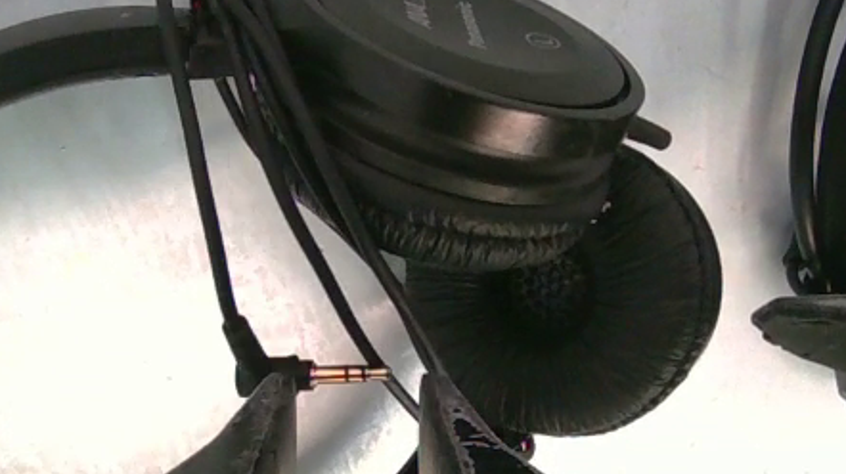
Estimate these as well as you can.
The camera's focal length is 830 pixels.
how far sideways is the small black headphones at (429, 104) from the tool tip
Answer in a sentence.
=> Measured left/right from the fingertips, the small black headphones at (429, 104) sits 11 mm right.
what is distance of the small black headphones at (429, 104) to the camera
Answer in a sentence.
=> From the lens, the small black headphones at (429, 104) is about 125 mm away.
